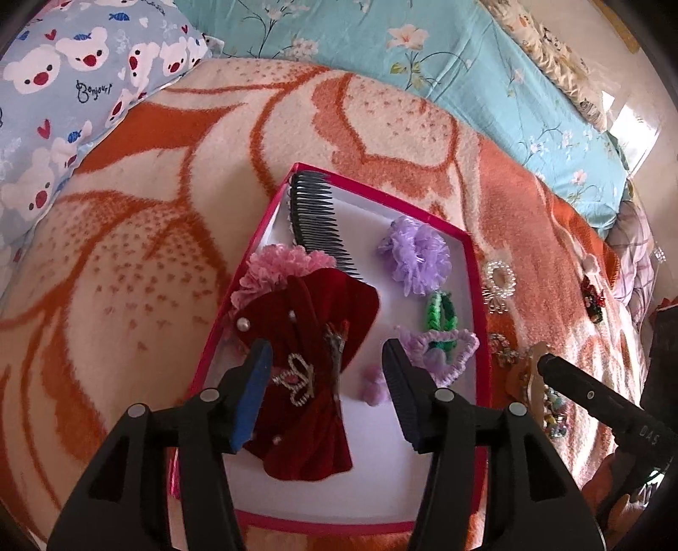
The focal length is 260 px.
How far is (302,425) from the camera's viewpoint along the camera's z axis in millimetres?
129

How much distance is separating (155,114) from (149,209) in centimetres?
18.6

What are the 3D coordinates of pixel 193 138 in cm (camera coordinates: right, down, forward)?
(-15.9, -16.7, 25.3)

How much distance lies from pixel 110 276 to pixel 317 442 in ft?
0.639

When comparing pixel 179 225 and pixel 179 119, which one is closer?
pixel 179 225

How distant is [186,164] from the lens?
0.235m

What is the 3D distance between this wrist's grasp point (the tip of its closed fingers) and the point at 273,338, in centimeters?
3.2

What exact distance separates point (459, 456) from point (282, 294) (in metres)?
0.125

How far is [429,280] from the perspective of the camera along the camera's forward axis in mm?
221

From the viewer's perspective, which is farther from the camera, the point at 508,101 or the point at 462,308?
the point at 508,101

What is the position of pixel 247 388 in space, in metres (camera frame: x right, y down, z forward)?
(-0.027, 0.038, 0.082)

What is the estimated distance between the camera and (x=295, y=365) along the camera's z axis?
13.8 cm

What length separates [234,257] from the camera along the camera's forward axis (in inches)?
7.91

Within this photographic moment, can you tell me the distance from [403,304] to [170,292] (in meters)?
0.189

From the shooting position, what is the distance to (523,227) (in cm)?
35.8

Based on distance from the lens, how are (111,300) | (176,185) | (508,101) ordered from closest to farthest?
1. (111,300)
2. (176,185)
3. (508,101)

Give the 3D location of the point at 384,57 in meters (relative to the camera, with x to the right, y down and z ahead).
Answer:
(0.097, -0.367, 0.315)

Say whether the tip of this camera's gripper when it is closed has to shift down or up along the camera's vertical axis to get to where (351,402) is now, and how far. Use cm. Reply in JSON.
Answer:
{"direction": "down", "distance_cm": 5.1}

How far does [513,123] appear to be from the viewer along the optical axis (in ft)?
1.186

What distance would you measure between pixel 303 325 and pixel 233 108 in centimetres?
31.3

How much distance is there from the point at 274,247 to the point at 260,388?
99mm

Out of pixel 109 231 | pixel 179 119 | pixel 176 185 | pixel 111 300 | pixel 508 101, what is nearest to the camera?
pixel 111 300

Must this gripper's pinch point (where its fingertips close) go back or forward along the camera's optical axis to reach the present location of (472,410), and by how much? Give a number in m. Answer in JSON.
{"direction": "back", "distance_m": 0.066}

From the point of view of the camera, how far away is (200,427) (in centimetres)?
6.0

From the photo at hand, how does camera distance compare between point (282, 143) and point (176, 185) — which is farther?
point (282, 143)

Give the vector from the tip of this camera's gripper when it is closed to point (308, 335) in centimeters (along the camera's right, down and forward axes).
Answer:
(-0.9, -0.3, 1.0)

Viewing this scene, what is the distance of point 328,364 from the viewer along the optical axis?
137 millimetres
